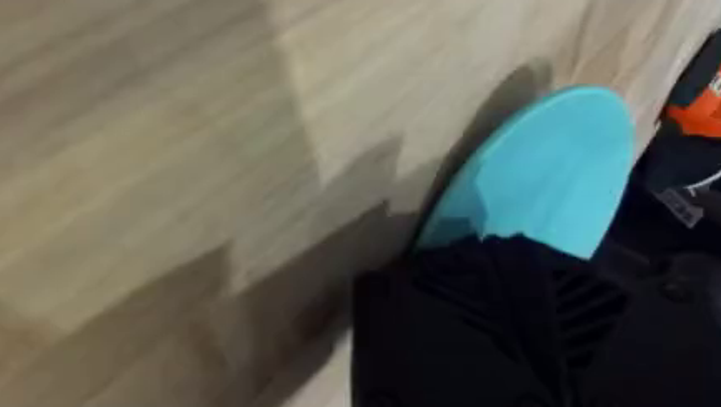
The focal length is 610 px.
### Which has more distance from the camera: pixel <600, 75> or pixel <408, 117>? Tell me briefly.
Farther: pixel <600, 75>

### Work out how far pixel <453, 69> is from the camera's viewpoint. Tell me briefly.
Roughly 15.3 cm.

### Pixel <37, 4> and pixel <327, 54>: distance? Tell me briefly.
5.2 cm or so.

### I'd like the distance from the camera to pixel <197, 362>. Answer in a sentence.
The camera is 11.5 cm from pixel <197, 362>.

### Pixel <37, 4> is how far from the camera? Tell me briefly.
5.8 cm, roughly.

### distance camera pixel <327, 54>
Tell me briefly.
Maybe 10.3 cm.

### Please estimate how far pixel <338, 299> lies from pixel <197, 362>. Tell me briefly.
Just about 5.3 cm.

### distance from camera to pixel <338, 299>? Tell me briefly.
16.0 cm from the camera.

